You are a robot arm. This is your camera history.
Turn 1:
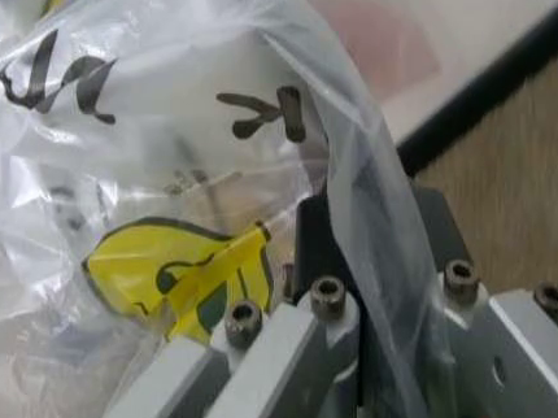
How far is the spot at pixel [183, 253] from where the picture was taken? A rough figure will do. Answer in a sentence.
The camera is separated from the spot at pixel [183, 253] by 0.14 metres.
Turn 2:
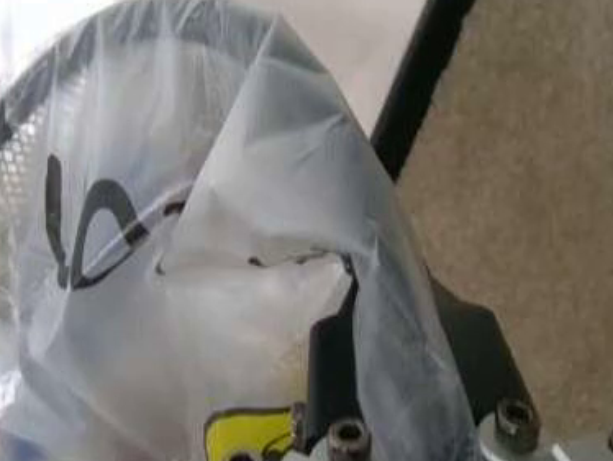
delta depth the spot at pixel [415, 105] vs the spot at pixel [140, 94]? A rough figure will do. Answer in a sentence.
The depth offset of the spot at pixel [415, 105] relative to the spot at pixel [140, 94] is 0.40 metres.
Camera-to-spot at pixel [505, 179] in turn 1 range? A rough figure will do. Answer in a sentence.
The estimated depth of the spot at pixel [505, 179] in turn 1 from the camera is 0.46 metres.
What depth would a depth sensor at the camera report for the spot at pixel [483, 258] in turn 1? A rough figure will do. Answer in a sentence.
The camera sees the spot at pixel [483, 258] in turn 1 at a depth of 0.45 metres.
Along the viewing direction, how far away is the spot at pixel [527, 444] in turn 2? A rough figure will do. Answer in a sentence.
Measured from the camera, the spot at pixel [527, 444] in turn 2 is 0.09 metres away.
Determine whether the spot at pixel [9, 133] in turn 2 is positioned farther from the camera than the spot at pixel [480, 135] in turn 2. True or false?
False.
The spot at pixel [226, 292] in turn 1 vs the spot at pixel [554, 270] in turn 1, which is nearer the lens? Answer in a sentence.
Checking the spot at pixel [226, 292] in turn 1 against the spot at pixel [554, 270] in turn 1, the one with less depth is the spot at pixel [226, 292] in turn 1.
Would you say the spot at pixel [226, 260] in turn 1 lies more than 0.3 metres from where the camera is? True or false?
False.
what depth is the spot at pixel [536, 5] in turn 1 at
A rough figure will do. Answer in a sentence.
The spot at pixel [536, 5] in turn 1 is at a depth of 0.43 metres.
